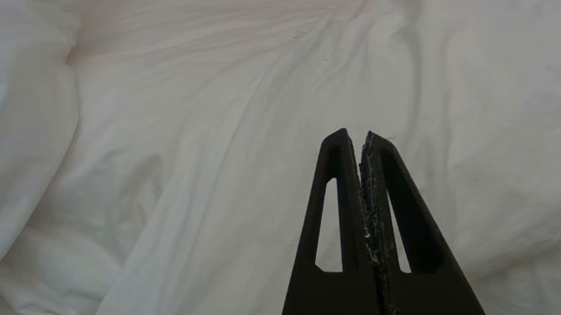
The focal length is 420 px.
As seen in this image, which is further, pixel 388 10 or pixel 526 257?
pixel 388 10

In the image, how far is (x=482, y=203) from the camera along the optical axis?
0.30 meters

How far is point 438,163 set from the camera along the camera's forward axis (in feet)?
0.98

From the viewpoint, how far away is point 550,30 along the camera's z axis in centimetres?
34.2

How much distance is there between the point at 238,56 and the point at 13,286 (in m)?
0.30

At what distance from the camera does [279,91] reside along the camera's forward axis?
38.3cm

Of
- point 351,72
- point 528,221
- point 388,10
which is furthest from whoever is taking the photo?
point 388,10

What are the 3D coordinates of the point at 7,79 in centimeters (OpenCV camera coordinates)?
(-22.3, -6.4, 37.4)

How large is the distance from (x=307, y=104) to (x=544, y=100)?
19.1 centimetres

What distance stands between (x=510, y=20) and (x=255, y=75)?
0.25 meters

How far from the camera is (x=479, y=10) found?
1.211ft

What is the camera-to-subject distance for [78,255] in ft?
1.27

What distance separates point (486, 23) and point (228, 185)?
10.50 inches

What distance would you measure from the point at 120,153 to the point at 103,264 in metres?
0.10

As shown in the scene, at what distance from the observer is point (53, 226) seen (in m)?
0.40

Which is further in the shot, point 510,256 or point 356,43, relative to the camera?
point 356,43

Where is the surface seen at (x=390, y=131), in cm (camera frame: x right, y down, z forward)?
(8.5, -1.9, 31.6)

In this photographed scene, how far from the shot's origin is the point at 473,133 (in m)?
0.30

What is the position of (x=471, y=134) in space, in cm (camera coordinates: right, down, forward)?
(14.5, -1.7, 30.4)

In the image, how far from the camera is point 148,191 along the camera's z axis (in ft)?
1.27

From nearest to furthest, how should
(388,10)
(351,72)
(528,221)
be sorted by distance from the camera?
(528,221), (351,72), (388,10)

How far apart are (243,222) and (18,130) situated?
201 mm

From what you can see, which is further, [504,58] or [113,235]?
[113,235]
